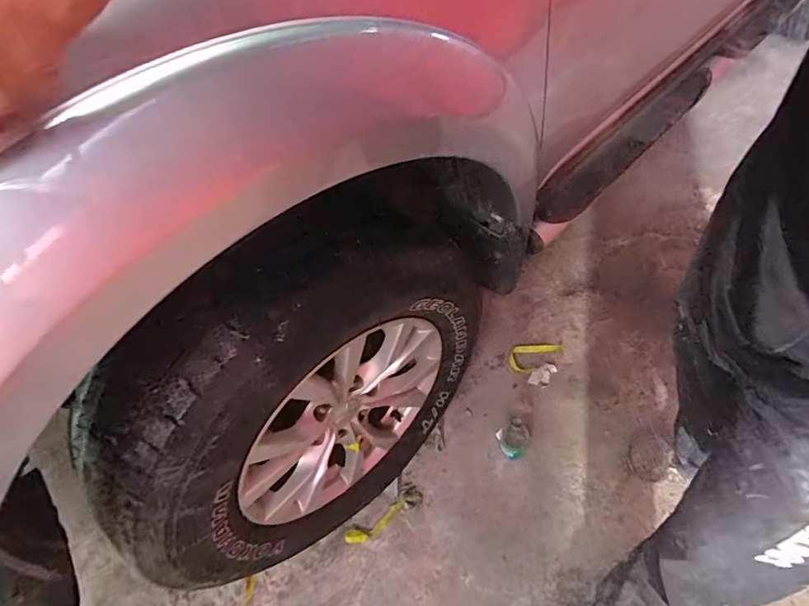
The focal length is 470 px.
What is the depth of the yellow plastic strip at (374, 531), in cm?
112.7
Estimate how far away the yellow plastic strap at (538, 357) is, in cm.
138.8
